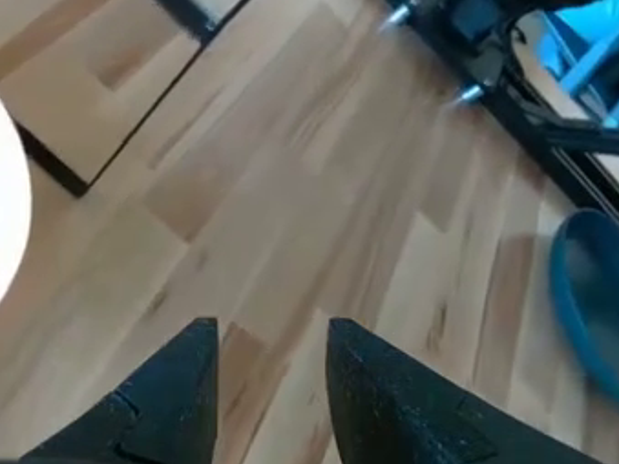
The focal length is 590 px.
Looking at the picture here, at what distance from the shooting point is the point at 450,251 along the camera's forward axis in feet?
1.629

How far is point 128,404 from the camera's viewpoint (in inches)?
2.69

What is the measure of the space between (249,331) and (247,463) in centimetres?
7.1

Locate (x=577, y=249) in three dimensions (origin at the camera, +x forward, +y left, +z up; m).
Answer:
(0.625, -0.262, -0.018)

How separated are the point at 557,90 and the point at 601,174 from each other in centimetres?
11.3

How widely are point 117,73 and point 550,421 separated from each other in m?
0.417

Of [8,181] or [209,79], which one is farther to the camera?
[209,79]

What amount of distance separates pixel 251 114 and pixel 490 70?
12.25 inches

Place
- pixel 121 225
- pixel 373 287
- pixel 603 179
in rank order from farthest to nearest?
pixel 603 179, pixel 373 287, pixel 121 225

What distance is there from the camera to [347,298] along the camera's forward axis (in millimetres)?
398

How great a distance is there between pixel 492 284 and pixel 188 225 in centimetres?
28.9

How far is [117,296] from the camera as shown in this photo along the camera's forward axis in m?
0.290

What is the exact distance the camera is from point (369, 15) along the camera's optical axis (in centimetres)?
56.6

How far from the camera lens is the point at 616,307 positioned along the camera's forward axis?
2.075 ft

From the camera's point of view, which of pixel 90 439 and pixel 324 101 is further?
pixel 324 101

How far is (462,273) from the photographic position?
496 millimetres

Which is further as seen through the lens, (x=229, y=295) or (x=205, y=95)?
(x=205, y=95)

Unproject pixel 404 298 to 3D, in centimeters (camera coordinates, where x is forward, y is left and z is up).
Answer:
(43.6, -6.6, -4.8)

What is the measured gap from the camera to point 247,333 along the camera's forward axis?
0.334 meters

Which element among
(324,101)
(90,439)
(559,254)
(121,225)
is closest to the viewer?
(90,439)

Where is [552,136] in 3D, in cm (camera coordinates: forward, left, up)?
(64.4, -24.4, 9.8)

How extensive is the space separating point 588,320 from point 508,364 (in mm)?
148

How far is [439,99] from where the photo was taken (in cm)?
58.7
